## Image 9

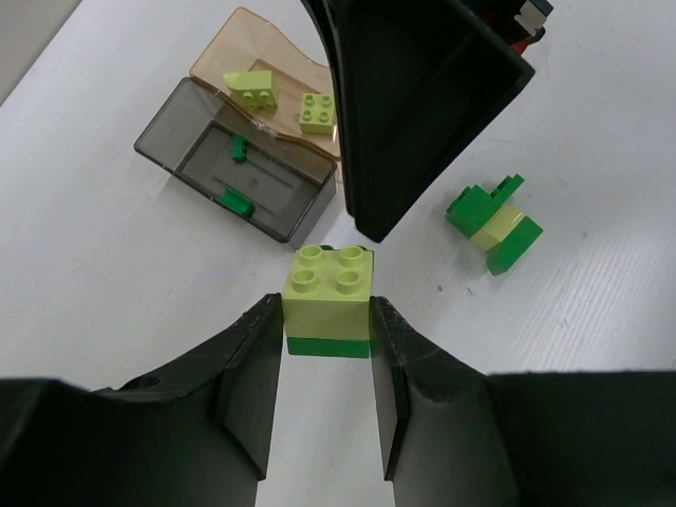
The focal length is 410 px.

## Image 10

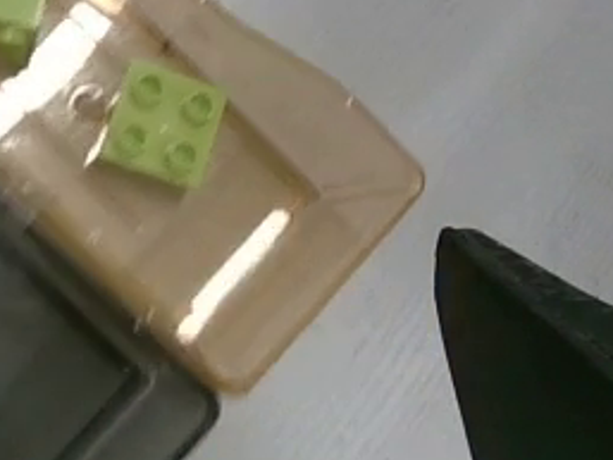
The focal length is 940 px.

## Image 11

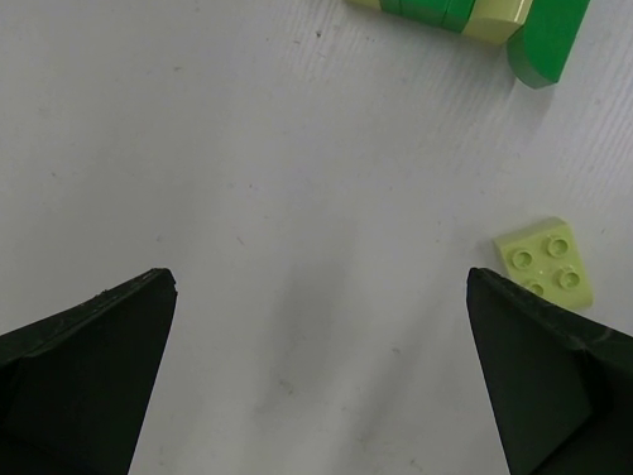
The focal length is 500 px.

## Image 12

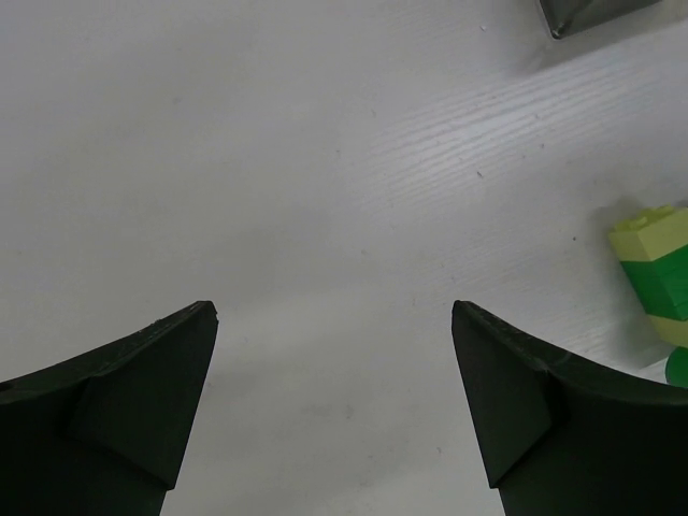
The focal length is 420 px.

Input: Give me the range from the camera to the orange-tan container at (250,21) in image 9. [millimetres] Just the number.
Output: 374
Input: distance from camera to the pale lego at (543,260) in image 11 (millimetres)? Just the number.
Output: 216
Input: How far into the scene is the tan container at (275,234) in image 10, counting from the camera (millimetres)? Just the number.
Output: 307
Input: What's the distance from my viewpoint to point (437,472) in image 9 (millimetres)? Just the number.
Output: 58
